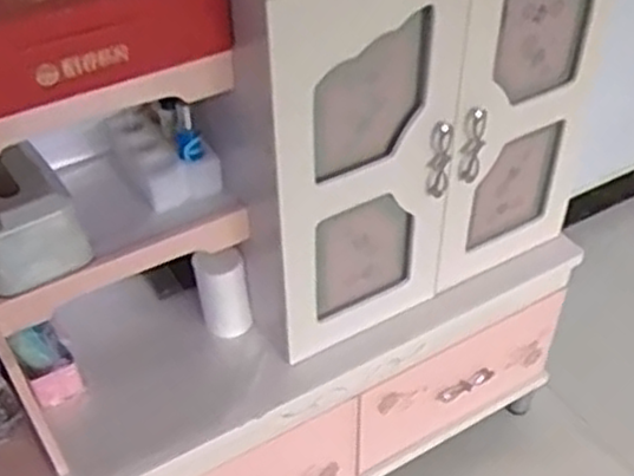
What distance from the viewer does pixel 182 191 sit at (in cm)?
106.6

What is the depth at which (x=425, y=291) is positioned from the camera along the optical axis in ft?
4.01

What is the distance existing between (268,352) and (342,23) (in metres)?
0.50

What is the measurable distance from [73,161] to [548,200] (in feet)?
2.28

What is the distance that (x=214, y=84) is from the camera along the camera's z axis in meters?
0.91

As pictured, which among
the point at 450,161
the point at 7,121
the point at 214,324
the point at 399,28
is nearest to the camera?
the point at 7,121

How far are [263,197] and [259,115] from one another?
121 mm

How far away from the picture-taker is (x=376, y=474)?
1426 millimetres

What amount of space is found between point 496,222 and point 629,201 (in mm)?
1084

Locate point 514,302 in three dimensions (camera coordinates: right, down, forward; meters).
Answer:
(0.319, 0.106, 1.312)

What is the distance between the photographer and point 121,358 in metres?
1.23

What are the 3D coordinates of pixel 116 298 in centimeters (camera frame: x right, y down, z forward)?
(-29.7, 9.3, 123.0)

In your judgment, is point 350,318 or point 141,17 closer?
point 141,17

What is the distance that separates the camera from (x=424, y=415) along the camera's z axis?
1.39m

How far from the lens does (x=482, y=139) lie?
1085 mm

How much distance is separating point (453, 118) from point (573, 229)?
109.4 cm

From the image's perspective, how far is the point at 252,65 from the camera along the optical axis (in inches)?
36.56

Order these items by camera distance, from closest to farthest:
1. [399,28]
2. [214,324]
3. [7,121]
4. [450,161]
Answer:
[7,121] < [399,28] < [450,161] < [214,324]

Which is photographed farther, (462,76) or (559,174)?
(559,174)

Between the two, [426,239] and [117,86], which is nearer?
[117,86]

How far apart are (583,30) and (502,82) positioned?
143mm

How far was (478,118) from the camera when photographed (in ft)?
3.48

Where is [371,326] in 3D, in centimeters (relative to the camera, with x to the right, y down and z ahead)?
(8.1, 13.2, 120.0)
